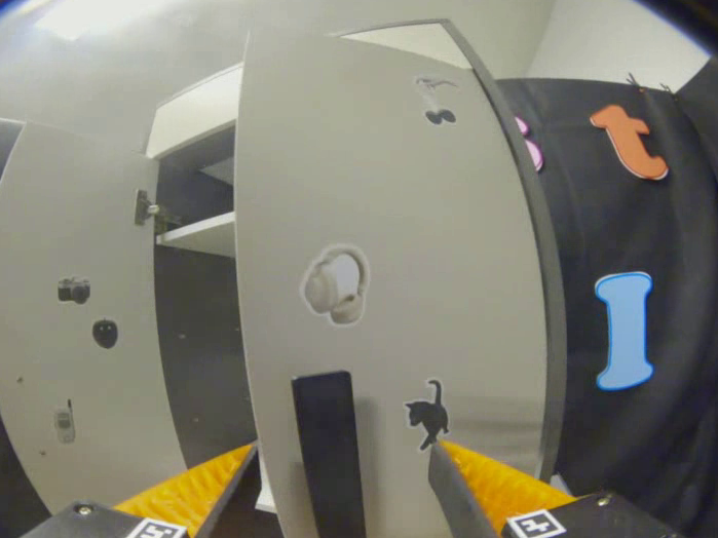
What's the distance to point (149, 153) from the camera position?
1) 18 inches
2) 9 inches
1
Could you estimate how far point (543, 310) is from the camera?
1) 7 inches
2) 28 inches
3) 17 inches
4) 11 inches
4
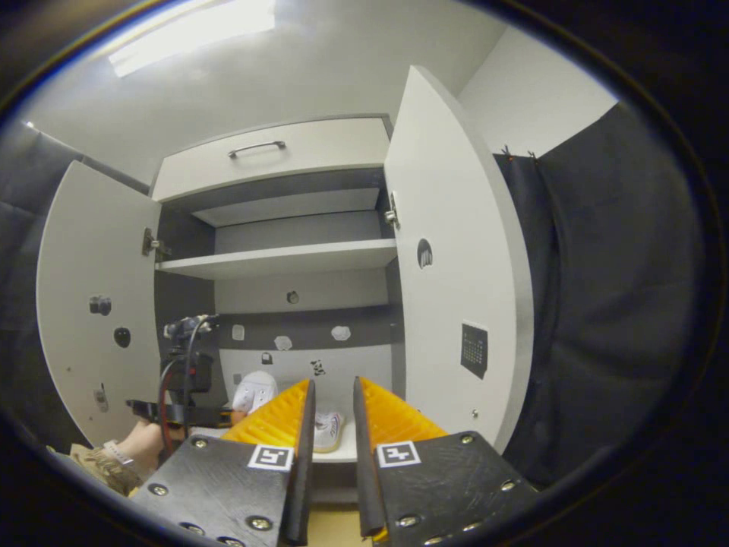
What's the distance to point (335, 166) from the camera position?
1) 4 inches
2) 16 inches
3) 8 inches
4) 2 inches
2
Could you estimate how far point (298, 229) is from the camera?
1) 26 inches
2) 46 inches
1
